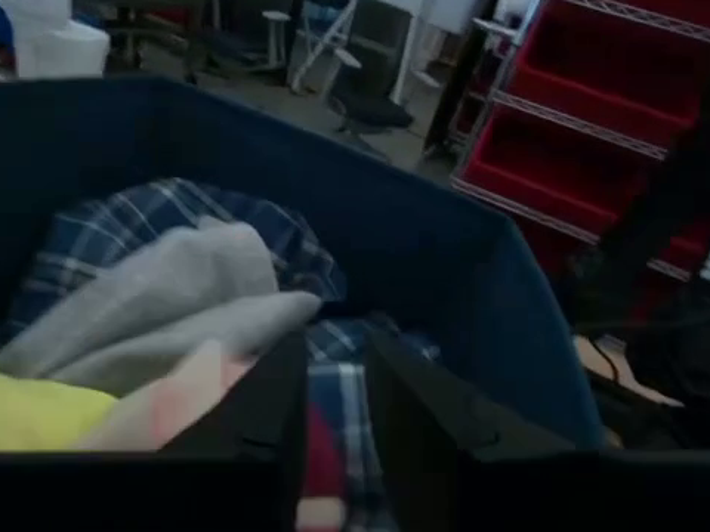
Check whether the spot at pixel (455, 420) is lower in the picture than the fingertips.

yes

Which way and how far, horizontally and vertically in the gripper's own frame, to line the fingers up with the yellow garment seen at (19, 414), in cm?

left 10.1 centimetres, down 4.3 centimetres

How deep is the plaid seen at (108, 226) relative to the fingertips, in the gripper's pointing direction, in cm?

roughly 19.0 centimetres

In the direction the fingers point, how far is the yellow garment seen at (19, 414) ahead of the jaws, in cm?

roughly 3.5 centimetres

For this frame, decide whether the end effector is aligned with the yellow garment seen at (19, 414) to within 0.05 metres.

no

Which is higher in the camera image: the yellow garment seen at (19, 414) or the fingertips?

the fingertips

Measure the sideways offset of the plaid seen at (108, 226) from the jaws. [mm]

left 126 millimetres

